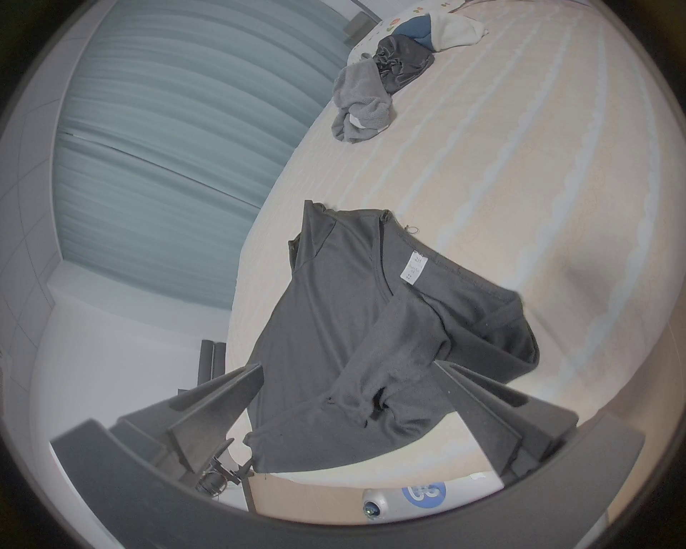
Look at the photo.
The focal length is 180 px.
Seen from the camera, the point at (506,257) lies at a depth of 12.2 cm.
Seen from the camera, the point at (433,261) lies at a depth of 17.4 cm.
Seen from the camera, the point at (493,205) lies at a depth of 13.7 cm.
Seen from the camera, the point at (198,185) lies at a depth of 115.3 cm.
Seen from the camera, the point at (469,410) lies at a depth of 5.6 cm.
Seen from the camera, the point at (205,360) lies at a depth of 170.3 cm.
